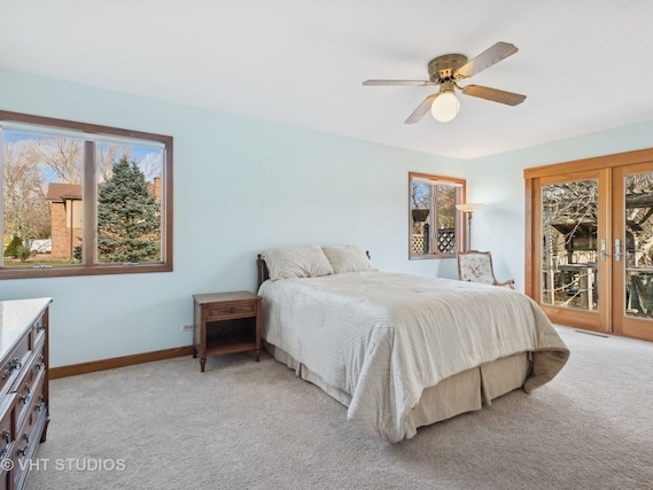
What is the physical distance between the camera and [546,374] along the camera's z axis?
8.32ft

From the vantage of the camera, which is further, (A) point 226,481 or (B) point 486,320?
(B) point 486,320

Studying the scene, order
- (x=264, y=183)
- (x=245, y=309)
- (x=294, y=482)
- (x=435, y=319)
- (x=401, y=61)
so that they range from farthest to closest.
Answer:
(x=264, y=183)
(x=245, y=309)
(x=401, y=61)
(x=435, y=319)
(x=294, y=482)

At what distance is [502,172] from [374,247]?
7.74 ft

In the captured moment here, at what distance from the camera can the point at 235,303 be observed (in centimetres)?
307

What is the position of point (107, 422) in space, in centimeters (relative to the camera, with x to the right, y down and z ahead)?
(-136, 111, 214)

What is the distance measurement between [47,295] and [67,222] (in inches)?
24.9

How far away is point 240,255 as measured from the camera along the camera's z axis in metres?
3.64

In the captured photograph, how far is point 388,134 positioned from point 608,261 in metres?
3.08

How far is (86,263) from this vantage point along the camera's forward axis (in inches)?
118

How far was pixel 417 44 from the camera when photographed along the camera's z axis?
2.26 metres

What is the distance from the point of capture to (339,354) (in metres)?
2.25

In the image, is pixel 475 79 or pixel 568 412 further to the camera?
pixel 475 79

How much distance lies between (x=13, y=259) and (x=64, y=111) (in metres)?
1.28

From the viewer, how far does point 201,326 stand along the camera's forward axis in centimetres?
293

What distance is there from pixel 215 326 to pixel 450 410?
7.33ft

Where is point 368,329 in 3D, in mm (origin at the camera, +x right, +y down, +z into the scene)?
(252, 503, 2023)

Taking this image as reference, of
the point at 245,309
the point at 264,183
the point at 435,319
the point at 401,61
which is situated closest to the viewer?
the point at 435,319

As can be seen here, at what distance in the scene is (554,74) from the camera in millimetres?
2648

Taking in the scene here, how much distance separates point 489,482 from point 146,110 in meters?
3.74

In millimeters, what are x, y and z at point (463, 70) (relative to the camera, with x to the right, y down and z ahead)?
(908, -1160, 2263)

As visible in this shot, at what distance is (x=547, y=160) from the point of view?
4.60 metres
